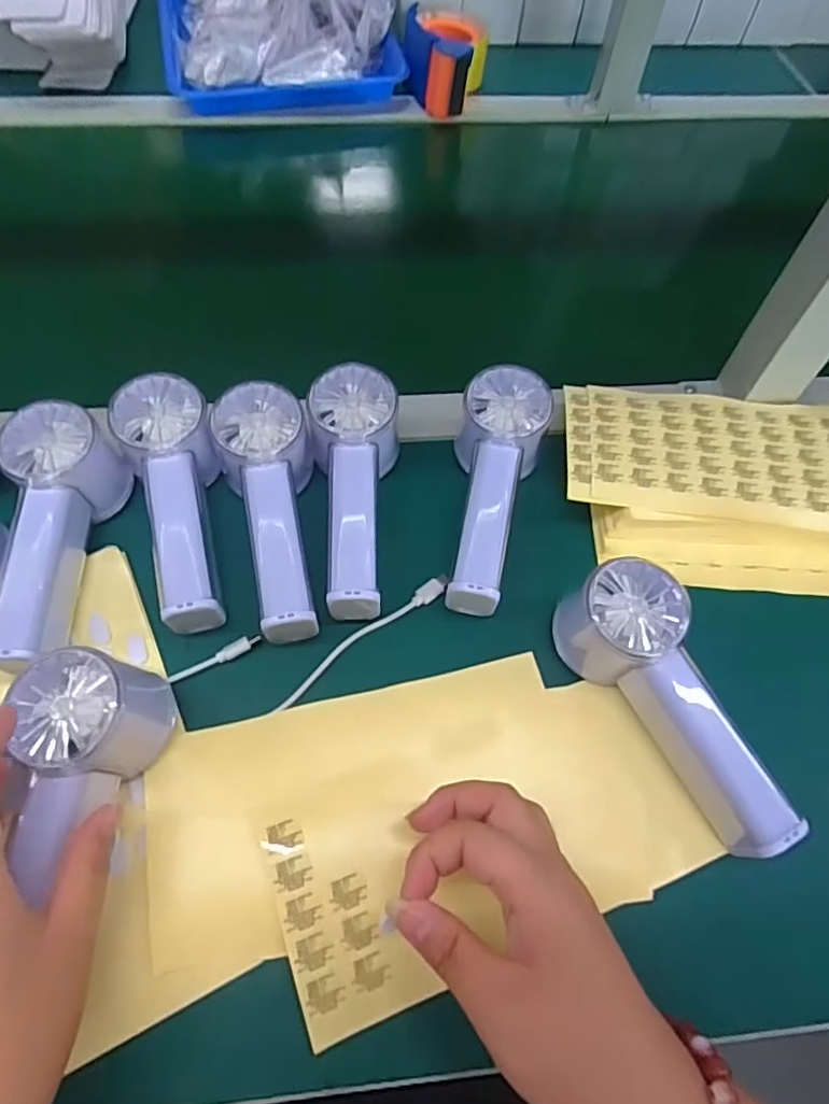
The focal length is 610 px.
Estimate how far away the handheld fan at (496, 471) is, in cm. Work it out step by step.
Edge pixels: (515, 364), (467, 615)
Actual size ≈ 15.9 cm
Size in pixels = √((515 - 467)² + (615 - 364)²) = 256 px
Depth = focal length · actual size / size in pixels = 610 · 15.9 / 256 = 37.9 cm
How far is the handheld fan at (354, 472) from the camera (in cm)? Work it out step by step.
Edge pixels: (353, 362), (353, 621)
Actual size ≈ 16.0 cm
Size in pixels = 621 - 362 = 259 px
Depth = focal length · actual size / size in pixels = 610 · 16.0 / 259 = 37.7 cm
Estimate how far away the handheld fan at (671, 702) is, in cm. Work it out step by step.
Edge pixels: (584, 581), (807, 835)
Actual size ≈ 17.4 cm
Size in pixels = √((807 - 584)² + (835 - 581)²) = 338 px
Depth = focal length · actual size / size in pixels = 610 · 17.4 / 338 = 31.4 cm
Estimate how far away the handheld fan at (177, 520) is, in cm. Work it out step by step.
Edge pixels: (147, 374), (212, 631)
Actual size ≈ 16.0 cm
Size in pixels = √((212 - 147)² + (631 - 374)²) = 265 px
Depth = focal length · actual size / size in pixels = 610 · 16.0 / 265 = 36.8 cm
